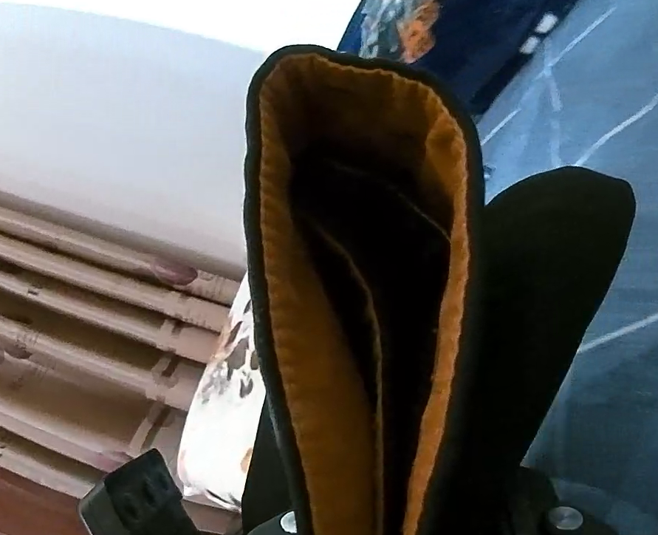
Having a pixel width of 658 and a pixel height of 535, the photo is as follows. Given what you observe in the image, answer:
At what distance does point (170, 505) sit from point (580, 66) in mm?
422

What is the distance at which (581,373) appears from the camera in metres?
0.20

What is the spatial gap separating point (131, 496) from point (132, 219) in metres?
1.10

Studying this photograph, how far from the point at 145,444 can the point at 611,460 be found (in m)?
1.16

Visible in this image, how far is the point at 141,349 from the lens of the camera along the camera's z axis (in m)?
1.15

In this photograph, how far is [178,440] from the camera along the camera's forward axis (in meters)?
1.12

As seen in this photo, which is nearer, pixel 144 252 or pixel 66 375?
pixel 66 375

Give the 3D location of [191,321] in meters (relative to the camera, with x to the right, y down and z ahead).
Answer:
(-0.376, 0.135, 1.193)

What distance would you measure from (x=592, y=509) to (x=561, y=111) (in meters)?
0.27

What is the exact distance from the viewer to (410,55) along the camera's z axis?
0.43 metres

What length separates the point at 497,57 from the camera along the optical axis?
1.238 feet

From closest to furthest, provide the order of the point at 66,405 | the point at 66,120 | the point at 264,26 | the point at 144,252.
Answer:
the point at 264,26 < the point at 66,120 < the point at 66,405 < the point at 144,252

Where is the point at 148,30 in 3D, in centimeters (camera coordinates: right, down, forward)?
(-32.8, -40.6, 66.7)

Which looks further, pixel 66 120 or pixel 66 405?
pixel 66 405

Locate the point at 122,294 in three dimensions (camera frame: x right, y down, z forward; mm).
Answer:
(-574, 59, 1162)

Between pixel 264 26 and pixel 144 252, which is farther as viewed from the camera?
pixel 144 252

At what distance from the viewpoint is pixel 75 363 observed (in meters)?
1.07

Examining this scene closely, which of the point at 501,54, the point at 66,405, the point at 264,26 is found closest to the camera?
the point at 501,54

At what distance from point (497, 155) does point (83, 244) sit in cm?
118.8

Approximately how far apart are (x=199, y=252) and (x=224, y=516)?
71.6 cm

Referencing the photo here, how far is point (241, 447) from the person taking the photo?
31.10 inches

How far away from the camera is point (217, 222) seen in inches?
44.33

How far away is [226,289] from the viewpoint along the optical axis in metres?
1.25
